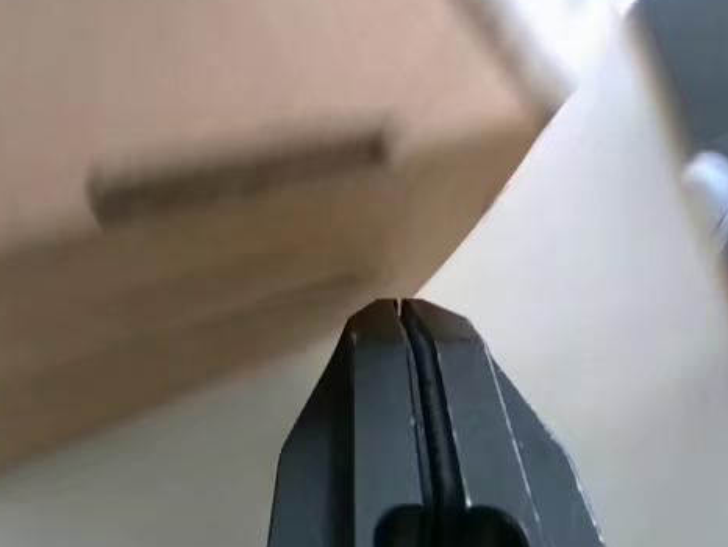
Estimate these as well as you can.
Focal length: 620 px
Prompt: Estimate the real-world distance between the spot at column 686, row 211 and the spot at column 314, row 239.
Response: roughly 6.3 inches

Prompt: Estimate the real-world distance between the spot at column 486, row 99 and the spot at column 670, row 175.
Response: roughly 5.7 inches

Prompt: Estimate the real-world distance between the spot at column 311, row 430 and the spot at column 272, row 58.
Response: roughly 1.7 inches

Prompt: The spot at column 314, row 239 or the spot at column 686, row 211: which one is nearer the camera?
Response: the spot at column 314, row 239

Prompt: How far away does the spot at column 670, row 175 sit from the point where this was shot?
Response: roughly 8.0 inches

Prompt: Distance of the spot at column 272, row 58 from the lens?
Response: roughly 2.9 inches

